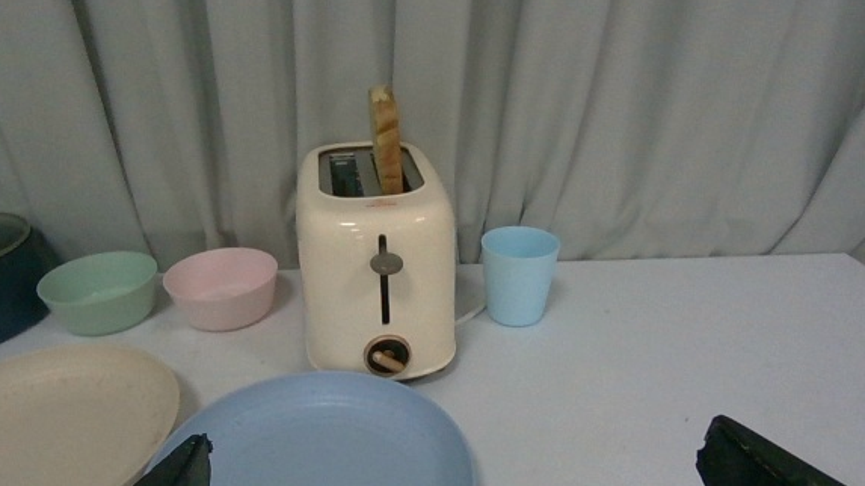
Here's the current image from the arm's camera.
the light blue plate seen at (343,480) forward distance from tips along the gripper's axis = 23.7 centimetres
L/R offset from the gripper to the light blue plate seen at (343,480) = Left 3.7 centimetres
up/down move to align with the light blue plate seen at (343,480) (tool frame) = Down 26.1 centimetres
